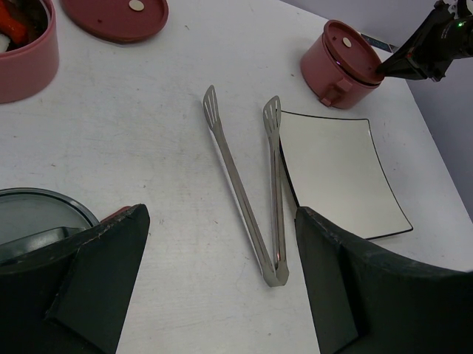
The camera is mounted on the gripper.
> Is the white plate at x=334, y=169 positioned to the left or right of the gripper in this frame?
right
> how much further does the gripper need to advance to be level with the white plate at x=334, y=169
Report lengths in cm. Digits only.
22.7
